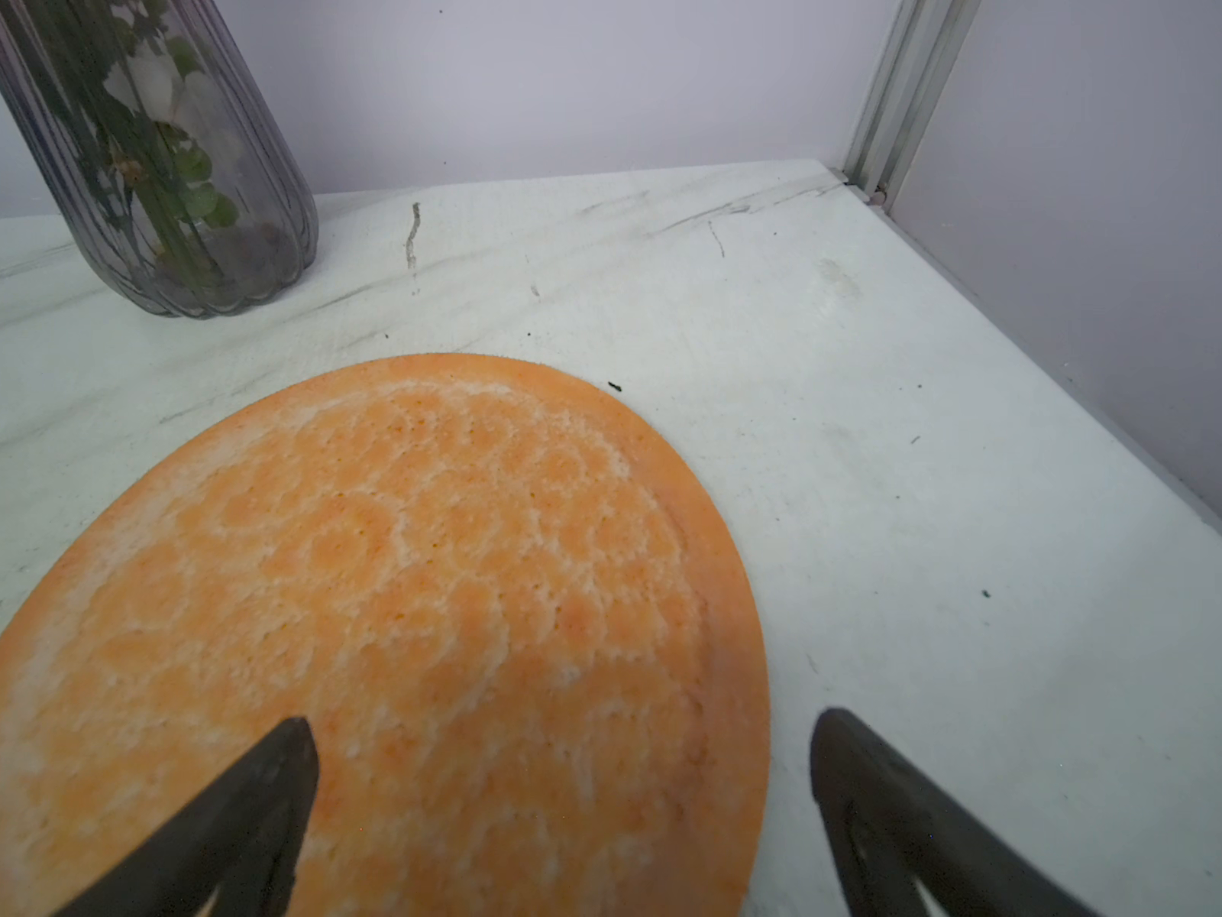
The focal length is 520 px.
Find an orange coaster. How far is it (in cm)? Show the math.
Pixel: (389, 594)
Edge pixels: (1, 635), (760, 635)
Span in pixels = 760 - 1 = 759 px
Actual span: about 21.8 cm
Depth = focal length * actual span / span in pixels = 520 * 21.8 / 759 = 14.9 cm
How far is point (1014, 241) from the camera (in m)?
0.28
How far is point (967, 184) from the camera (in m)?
0.31
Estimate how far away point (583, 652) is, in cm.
14.6
